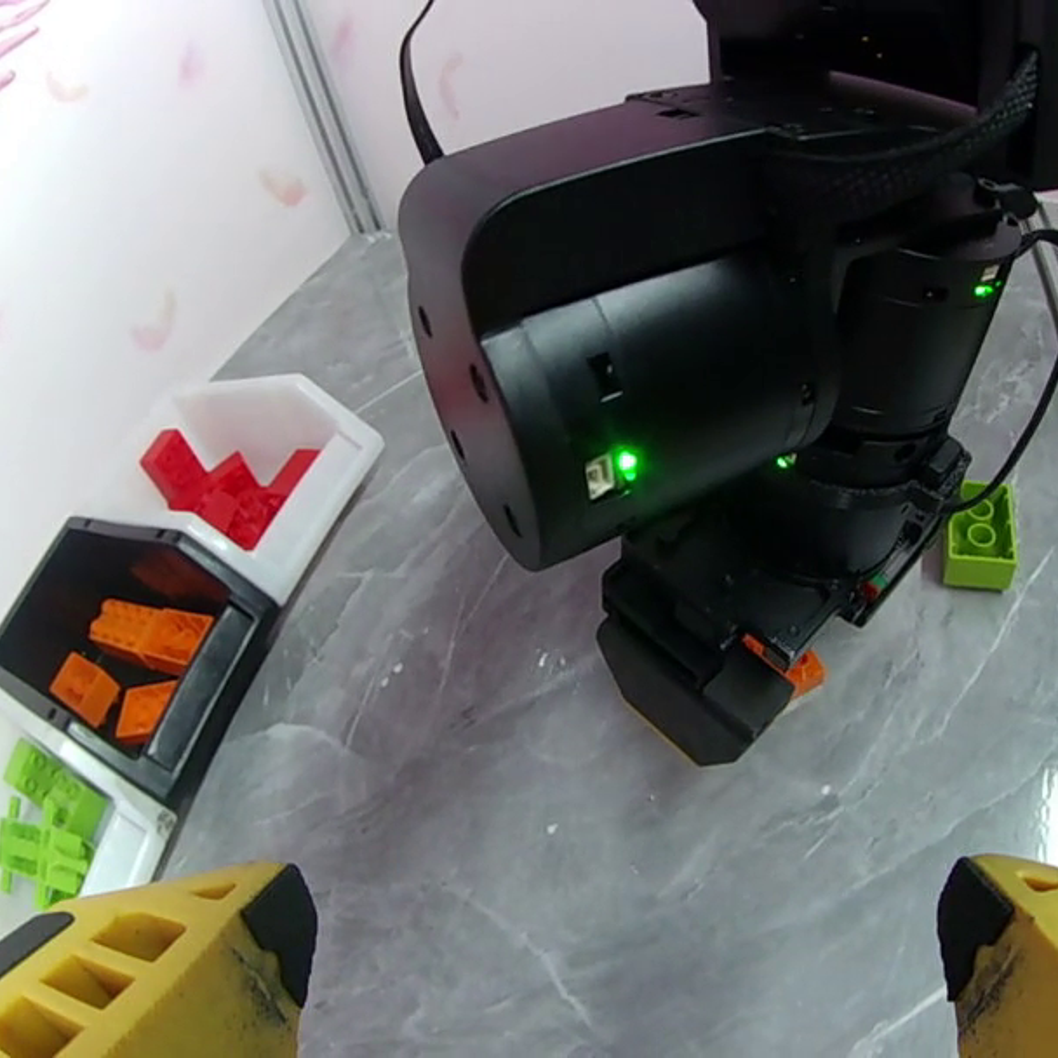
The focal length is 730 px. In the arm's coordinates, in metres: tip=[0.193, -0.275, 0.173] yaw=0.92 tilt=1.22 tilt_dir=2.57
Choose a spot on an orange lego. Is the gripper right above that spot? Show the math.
Orange lego: at (82, 684)
Going straight down, the gripper lands at: (730, 1010)
Offset right in the image: about -0.364 m
Offset up in the image: about 0.139 m
Image right, in the arm's axes = (cos(yaw), sin(yaw)) = (cos(0.92), sin(0.92)) = (0.606, 0.796)
Image up, in the arm's axes = (-sin(yaw), cos(yaw)) = (-0.796, 0.606)
Move = offset right * image right + offset up * image up = -0.364 * (0.606, 0.796) + 0.139 * (-0.796, 0.606) = (-0.331, -0.206) m
Target = tip + move = (0.193, -0.275) + (-0.331, -0.206) = (-0.138, -0.481) m
Length of the move = sqrt((-0.331)^2 + (-0.206)^2) = 0.390 m
Lined up (within 0.02 m)? 0.390 >= 0.02, so no
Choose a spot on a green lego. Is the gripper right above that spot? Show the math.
Green lego: at (982, 535)
Going straight down, the gripper lands at: (730, 1010)
Offset right in the image: about 0.129 m
Offset up in the image: about 0.181 m
Image right, in the arm's axes = (cos(yaw), sin(yaw)) = (cos(0.92), sin(0.92)) = (0.606, 0.796)
Image up, in the arm's axes = (-sin(yaw), cos(yaw)) = (-0.796, 0.606)
Move = offset right * image right + offset up * image up = 0.129 * (0.606, 0.796) + 0.181 * (-0.796, 0.606) = (-0.066, 0.212) m
Target = tip + move = (0.193, -0.275) + (-0.066, 0.212) = (0.127, -0.063) m
Length of the move = sqrt((-0.066)^2 + 0.212^2) = 0.222 m
Lined up (within 0.02 m)? 0.222 >= 0.02, so no
